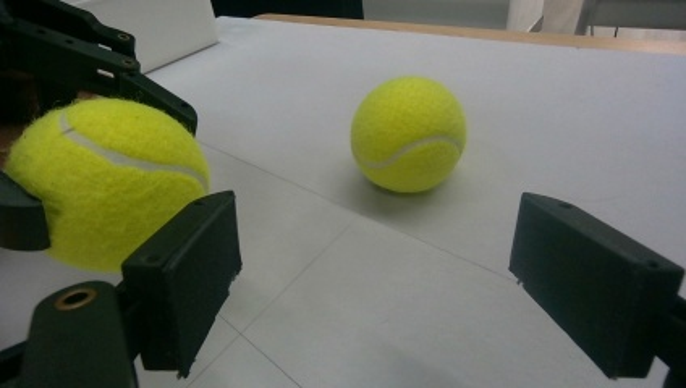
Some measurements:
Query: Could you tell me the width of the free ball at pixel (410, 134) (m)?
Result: 0.062 meters, roughly.
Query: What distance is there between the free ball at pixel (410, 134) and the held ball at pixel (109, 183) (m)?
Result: Looks like 0.130 meters.
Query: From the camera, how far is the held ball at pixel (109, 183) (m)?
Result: Maybe 0.111 meters.
